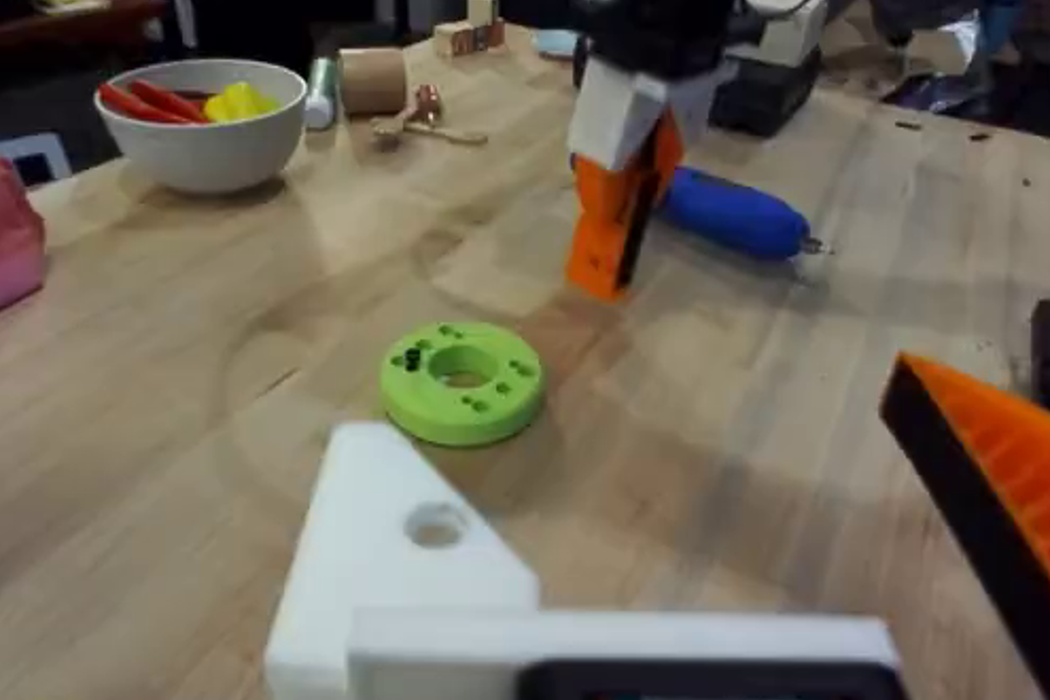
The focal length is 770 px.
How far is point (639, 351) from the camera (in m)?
0.477
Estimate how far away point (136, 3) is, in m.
1.432
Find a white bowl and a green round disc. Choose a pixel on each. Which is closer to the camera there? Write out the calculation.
White bowl: pixel (202, 158), depth ≈ 55.6 cm
Green round disc: pixel (461, 372), depth ≈ 44.3 cm
Comparison: 44.3 < 55.6
Closer: green round disc
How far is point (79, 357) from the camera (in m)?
0.442
